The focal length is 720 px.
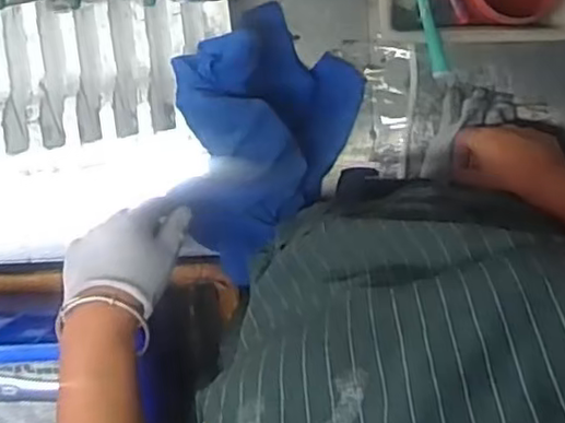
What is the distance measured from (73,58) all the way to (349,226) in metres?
0.353

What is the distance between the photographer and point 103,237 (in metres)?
0.563

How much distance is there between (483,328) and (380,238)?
0.122 meters

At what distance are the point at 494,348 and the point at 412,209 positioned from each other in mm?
158

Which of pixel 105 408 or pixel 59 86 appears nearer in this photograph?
pixel 105 408

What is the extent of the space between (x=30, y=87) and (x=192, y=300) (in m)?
0.271

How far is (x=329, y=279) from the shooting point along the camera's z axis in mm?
439

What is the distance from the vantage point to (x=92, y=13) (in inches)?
25.78

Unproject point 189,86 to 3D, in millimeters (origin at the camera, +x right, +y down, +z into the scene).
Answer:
(-79, -106, 605)

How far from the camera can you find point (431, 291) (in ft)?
1.185

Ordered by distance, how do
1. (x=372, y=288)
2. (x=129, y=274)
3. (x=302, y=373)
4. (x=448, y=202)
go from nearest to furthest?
(x=302, y=373) < (x=372, y=288) < (x=448, y=202) < (x=129, y=274)

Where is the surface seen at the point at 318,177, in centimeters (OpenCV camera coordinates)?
(3.5, -3.3, 69.9)

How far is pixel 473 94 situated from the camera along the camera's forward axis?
69.6 cm

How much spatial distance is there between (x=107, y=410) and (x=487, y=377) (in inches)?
11.43

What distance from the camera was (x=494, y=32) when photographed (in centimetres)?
66.8

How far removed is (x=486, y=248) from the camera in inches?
15.84

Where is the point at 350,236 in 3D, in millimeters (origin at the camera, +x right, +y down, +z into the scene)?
(41, 15, 447)

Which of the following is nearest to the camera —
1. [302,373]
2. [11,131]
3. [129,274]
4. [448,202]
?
[302,373]

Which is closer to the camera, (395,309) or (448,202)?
(395,309)

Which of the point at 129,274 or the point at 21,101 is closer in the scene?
the point at 129,274

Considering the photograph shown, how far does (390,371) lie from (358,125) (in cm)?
42.4

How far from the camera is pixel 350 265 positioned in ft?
1.458

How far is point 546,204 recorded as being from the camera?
0.584 meters
